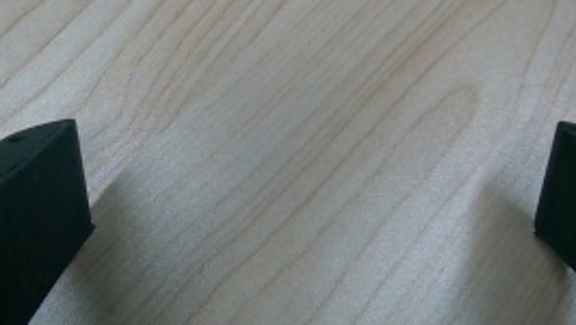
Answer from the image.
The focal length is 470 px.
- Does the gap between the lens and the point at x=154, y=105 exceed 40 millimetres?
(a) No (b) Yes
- b
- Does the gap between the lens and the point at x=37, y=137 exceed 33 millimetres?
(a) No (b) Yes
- b
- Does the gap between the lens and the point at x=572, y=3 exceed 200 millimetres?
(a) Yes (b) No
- b
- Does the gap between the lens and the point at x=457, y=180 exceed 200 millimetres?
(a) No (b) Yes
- a
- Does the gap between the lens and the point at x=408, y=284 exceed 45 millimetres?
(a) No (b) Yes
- b
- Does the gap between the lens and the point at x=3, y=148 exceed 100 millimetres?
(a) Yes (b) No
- b
